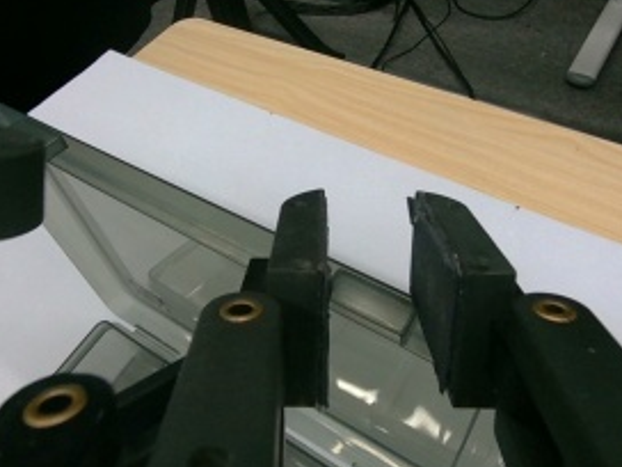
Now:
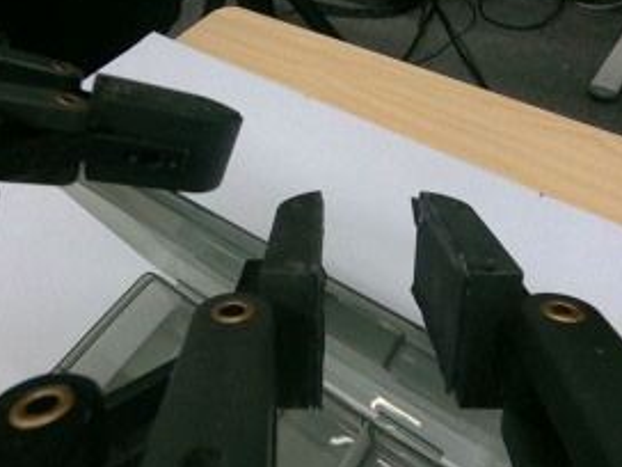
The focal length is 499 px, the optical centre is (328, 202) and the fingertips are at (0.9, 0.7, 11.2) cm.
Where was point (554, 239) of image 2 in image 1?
[532, 254]
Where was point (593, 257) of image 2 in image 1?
[573, 272]
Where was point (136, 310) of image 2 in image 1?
[100, 352]
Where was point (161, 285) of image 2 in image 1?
[117, 333]
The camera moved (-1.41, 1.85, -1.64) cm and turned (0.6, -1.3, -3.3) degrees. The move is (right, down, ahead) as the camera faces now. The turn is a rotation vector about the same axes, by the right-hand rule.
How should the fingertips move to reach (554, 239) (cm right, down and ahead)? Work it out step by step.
Match in image 1: (532, 254)
Lens distortion: small
Corrected for the turn = (532, 254) rotated by (-0.6, 1.3, 3.3) degrees = (542, 272)
Parallax in y = 272 - 239 = 33 px
Pixels from centre = 272 - 202 = 70 px
Depth = (focal length · move down - pixels from centre · move ahead) / parallax = (499 · 1.85 - 70 · (-1.64)) / 33 = (923.15 - (-114.8)) / 33 = 1037.95 / 33 = 31.5 cm
Right of the camera = (x - centre x) · depth / focal length = (554 - 328) · 31.5 / 499 = 14.3 cm
Down from the camera = (y - centre y) · depth / focal length = (239 - 202) · 31.5 / 499 = 2.3 cm
Offset = (right, down, depth) - fingertips = (14.3, 2.3, 31.5) - (0.9, 0.7, 11.2) = (13.4, 1.6, 20.3) cm
If I closed now, would that point be between the fingertips? no
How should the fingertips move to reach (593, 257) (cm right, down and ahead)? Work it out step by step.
Match in image 1: (573, 272)
Lens distortion: small
Corrected for the turn = (573, 272) rotated by (-0.6, 1.3, 3.3) degrees = (583, 293)
Parallax in y = 293 - 257 = 36 px
Pixels from centre = 293 - 202 = 91 px
Depth = (focal length · move down - pixels from centre · move ahead) / parallax = (499 · 1.85 - 91 · (-1.64)) / 36 = (923.15 - (-149.24)) / 36 = 1072.39 / 36 = 29.8 cm
Right of the camera = (x - centre x) · depth / focal length = (593 - 328) · 29.8 / 499 = 15.8 cm
Down from the camera = (y - centre y) · depth / focal length = (257 - 202) · 29.8 / 499 = 3.3 cm
Offset = (right, down, depth) - fingertips = (15.8, 3.3, 29.8) - (0.9, 0.7, 11.2) = (14.9, 2.6, 18.6) cm
If I closed now, would that point be between the fingertips? no
